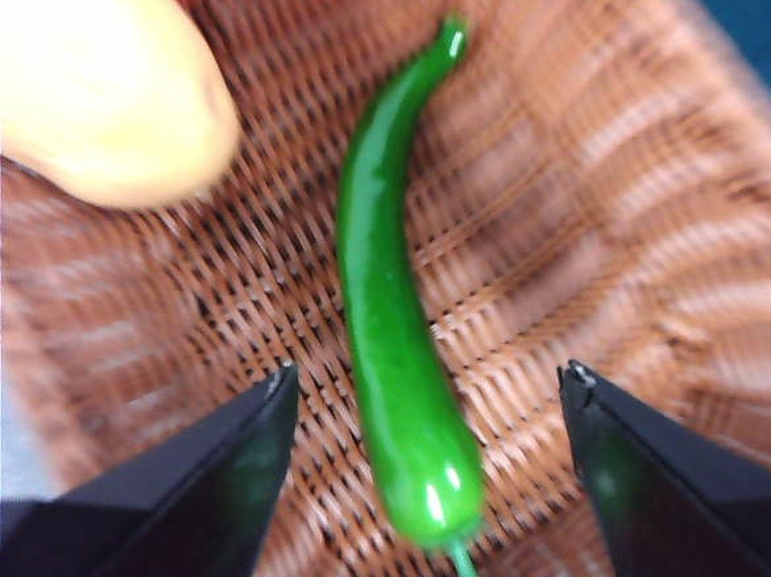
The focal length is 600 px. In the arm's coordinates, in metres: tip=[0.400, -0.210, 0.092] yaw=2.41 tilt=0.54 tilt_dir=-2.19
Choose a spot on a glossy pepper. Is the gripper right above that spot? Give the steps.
Glossy pepper: at (419, 441)
Going straight down, the gripper lands at: (441, 379)
Error right in the picture ~ -0.006 m
Error up in the picture ~ -0.017 m
Picture right, in the arm's axes = (cos(yaw), sin(yaw)) = (cos(2.41), sin(2.41)) = (-0.744, 0.668)
Picture up, in the arm's axes = (-sin(yaw), cos(yaw)) = (-0.668, -0.744)
Move = error right * picture right + error up * picture up = -0.006 * (-0.744, 0.668) + (-0.017) * (-0.668, -0.744) = (0.016, 0.009) m
Goal = tip + move = (0.400, -0.210) + (0.016, 0.009) = (0.416, -0.201) m
Distance to move = sqrt(0.016**2 + 0.009**2) = 0.018 m
Lined up (within 0.02 m)? 0.018 < 0.02, so yes
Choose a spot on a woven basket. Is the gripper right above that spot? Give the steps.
Woven basket: at (620, 211)
Going straight down, the gripper lands at: (441, 379)
Error right in the picture ~ 0.057 m
Error up in the picture ~ 0.053 m
Picture right, in the arm's axes = (cos(yaw), sin(yaw)) = (cos(2.41), sin(2.41)) = (-0.744, 0.668)
Picture up, in the arm's axes = (-sin(yaw), cos(yaw)) = (-0.668, -0.744)
Move = error right * picture right + error up * picture up = 0.057 * (-0.744, 0.668) + 0.053 * (-0.668, -0.744) = (-0.078, -0.001) m
Goal = tip + move = (0.400, -0.210) + (-0.078, -0.001) = (0.322, -0.211) m
Distance to move = sqrt((-0.078)**2 + (-0.001)**2) = 0.078 m
Lined up (within 0.02 m)? 0.078 >= 0.02, so no
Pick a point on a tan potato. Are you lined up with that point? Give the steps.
Tan potato: at (119, 108)
Going straight down, the gripper lands at: (441, 379)
Error right in the picture ~ -0.084 m
Error up in the picture ~ 0.071 m
Picture right, in the arm's axes = (cos(yaw), sin(yaw)) = (cos(2.41), sin(2.41)) = (-0.744, 0.668)
Picture up, in the arm's axes = (-sin(yaw), cos(yaw)) = (-0.668, -0.744)
Move = error right * picture right + error up * picture up = -0.084 * (-0.744, 0.668) + 0.071 * (-0.668, -0.744) = (0.015, -0.109) m
Goal = tip + move = (0.400, -0.210) + (0.015, -0.109) = (0.415, -0.319) m
Distance to move = sqrt(0.015**2 + (-0.109)**2) = 0.110 m
Lined up (within 0.02 m)? 0.110 >= 0.02, so no
